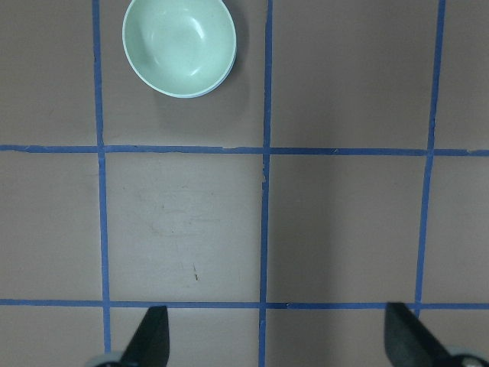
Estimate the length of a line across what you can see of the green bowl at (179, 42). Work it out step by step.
Physical span ~ 13.9 cm
Edge pixels: (124, 48), (235, 48)
Span in pixels = 235 - 124 = 111 px
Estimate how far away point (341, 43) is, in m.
0.50
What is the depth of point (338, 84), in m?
0.51
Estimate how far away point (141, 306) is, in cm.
54.8
